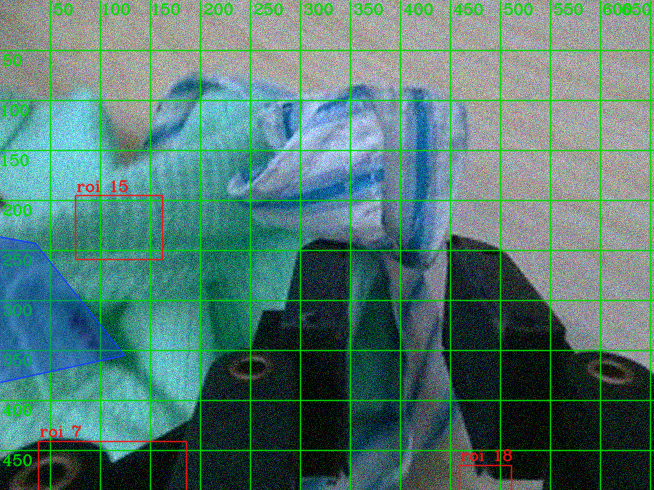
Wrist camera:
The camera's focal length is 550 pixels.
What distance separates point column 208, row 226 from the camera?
10.5 centimeters
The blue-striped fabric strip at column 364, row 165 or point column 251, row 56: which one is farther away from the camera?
point column 251, row 56
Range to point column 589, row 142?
17.1 centimeters
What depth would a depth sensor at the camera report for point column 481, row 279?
8.4 centimeters
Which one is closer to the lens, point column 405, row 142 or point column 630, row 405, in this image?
point column 630, row 405
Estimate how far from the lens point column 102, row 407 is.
10.1 centimeters
